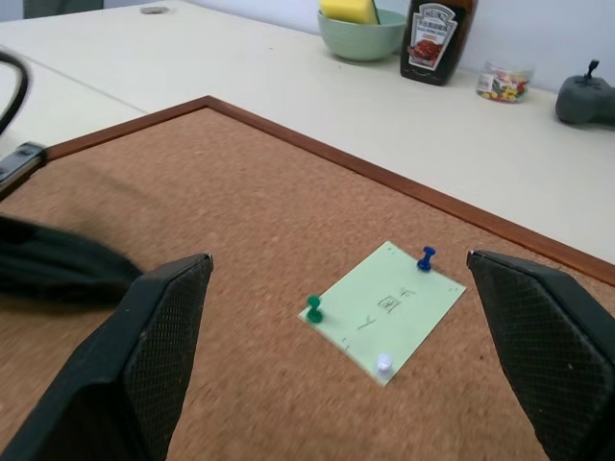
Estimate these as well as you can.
How far from the camera would you say the green-headed pushpin is, in cm?
17.8

How about the paper, does it exceed 3 cm across? Write 1 for yes and 0 for no.
1

